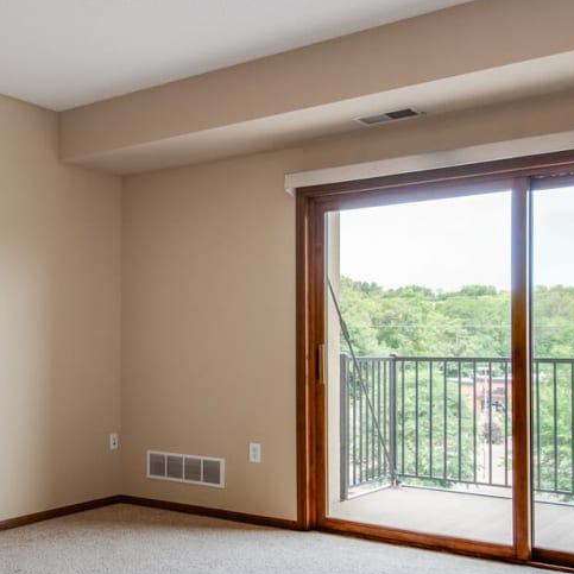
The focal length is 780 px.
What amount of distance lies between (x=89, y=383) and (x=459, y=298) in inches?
92.2

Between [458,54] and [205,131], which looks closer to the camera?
[458,54]

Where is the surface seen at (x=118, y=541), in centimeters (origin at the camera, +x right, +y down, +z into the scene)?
(-90, 137, 405)

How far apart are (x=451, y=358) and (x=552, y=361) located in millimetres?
645

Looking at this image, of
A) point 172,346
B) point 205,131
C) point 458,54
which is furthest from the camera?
point 172,346

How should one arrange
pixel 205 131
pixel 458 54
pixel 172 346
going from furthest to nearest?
pixel 172 346 > pixel 205 131 > pixel 458 54

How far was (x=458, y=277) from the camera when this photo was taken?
4252mm

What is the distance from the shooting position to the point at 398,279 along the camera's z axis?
448 cm

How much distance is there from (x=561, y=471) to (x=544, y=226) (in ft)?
3.90

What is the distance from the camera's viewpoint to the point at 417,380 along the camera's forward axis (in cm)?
473

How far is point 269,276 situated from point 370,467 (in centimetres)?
137

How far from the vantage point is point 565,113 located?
12.5 ft

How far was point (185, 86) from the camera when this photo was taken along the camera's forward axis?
168 inches

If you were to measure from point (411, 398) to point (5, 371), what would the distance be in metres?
2.41

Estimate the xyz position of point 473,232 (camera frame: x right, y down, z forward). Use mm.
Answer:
(943, -271, 4206)

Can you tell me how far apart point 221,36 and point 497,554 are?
110 inches

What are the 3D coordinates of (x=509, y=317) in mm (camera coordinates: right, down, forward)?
(1082, 162, 4029)

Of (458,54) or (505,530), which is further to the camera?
(505,530)

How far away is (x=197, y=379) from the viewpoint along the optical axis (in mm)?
4864

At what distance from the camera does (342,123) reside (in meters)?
4.16

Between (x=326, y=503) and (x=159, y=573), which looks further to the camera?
(x=326, y=503)

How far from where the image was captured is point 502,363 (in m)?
4.21

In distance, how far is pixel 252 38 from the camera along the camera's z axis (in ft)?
12.3
